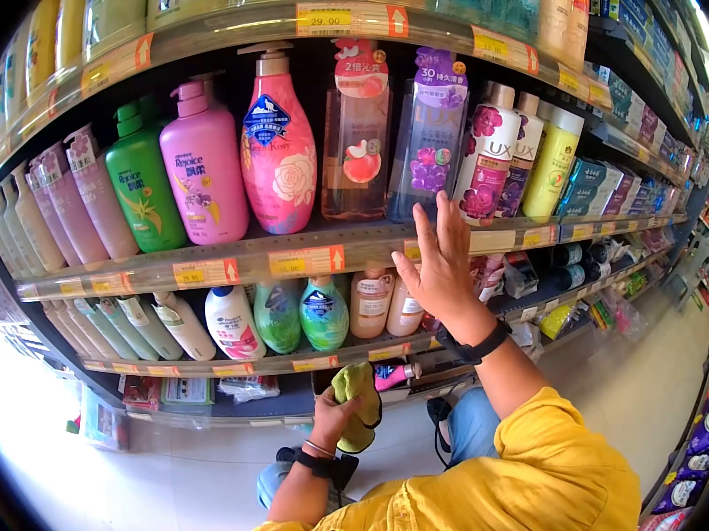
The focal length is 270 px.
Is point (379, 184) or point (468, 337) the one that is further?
point (379, 184)

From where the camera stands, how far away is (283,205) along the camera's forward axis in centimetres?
30.5

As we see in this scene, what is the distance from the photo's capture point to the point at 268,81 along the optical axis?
21.9cm

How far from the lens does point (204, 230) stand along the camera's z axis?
295 mm

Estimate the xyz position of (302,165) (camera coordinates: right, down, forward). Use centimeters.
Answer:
(-5.8, -10.9, 27.9)

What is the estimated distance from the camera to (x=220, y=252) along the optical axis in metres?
0.324

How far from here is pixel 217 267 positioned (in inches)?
12.22

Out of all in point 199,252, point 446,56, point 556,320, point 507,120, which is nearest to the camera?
point 446,56

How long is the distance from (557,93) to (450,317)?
47.7 cm

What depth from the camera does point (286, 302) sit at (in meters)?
0.450

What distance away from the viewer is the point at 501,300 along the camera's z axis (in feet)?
2.127

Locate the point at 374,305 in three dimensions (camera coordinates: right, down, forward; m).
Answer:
(0.036, 0.071, 0.481)

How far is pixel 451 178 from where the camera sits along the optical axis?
321 millimetres

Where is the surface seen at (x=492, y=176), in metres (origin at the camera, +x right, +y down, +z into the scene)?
(0.187, -0.120, 0.322)

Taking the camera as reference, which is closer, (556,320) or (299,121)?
(299,121)

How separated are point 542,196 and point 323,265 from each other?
38.3cm

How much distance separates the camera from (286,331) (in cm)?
48.5

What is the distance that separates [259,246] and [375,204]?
0.554 ft

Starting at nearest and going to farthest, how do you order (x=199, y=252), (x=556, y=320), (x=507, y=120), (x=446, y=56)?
(x=446, y=56)
(x=507, y=120)
(x=199, y=252)
(x=556, y=320)

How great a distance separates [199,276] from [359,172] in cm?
24.2

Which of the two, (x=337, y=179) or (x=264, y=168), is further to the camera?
(x=337, y=179)

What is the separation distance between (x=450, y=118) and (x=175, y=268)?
1.246 ft

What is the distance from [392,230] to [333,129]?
15.3cm
